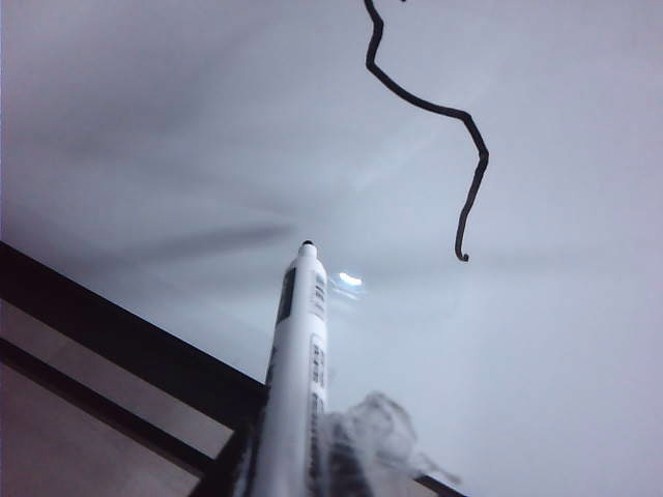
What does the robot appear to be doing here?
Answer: Drawing on a whiteboard
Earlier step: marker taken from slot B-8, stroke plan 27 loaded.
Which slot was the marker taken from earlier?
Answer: Slot B-8
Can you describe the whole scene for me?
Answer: A white marker with a dark tip points toward a pale, smooth surface that has a wavy black line on it. A dark edge runs diagonally across the lower left, and a small bright reflection shows near the marker's tip. Something blurry and translucent, like crumpled plastic, sits beside the marker at the bottom.
Verify: pixel x=135, y=104 has smaller depth from the camera than pixel x=401, y=369. Reply YES or NO.
Answer: YES
Less than 20 cm from the camera: is that where the white pen near x=301, y=353 is? Reply YES or NO.
Answer: YES
